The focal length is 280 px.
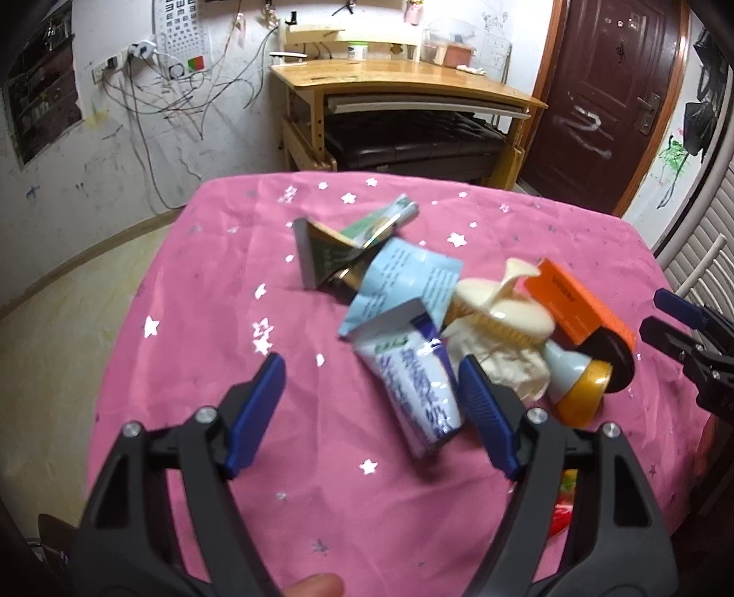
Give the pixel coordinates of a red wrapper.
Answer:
(564, 510)

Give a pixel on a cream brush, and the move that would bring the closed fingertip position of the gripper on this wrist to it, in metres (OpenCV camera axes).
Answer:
(500,308), offset (0.060, -0.026, -0.008)

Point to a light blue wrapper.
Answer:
(404, 280)

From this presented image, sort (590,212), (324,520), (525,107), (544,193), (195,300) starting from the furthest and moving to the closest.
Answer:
(544,193) > (525,107) > (590,212) > (195,300) > (324,520)

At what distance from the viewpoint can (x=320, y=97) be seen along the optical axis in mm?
695

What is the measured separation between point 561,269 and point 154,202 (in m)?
1.737

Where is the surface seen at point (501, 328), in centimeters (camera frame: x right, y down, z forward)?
(6.0, 1.7, 12.0)

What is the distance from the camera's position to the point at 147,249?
1187 millimetres

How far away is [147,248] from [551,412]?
1.733m

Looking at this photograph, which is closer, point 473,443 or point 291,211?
point 473,443

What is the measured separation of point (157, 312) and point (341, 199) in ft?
0.567

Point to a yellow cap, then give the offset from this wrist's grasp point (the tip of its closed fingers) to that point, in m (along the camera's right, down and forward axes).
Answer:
(577, 389), offset (0.109, 0.017, -0.018)

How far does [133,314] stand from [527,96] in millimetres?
1557

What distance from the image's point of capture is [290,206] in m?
0.225

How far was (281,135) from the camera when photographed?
1.267m

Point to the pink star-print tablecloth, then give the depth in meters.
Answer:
(193,322), 0.152 meters

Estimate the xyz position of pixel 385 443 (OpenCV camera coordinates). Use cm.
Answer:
(0.7, 7.4, 12.2)

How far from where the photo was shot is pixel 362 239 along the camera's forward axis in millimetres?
174

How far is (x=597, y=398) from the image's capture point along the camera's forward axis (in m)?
0.102

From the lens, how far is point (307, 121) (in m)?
1.054

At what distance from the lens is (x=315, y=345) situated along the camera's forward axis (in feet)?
0.497

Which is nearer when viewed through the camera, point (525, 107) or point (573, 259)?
point (573, 259)

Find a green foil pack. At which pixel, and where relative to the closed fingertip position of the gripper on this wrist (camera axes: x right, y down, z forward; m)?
(349, 244), offset (-0.013, -0.062, 0.036)
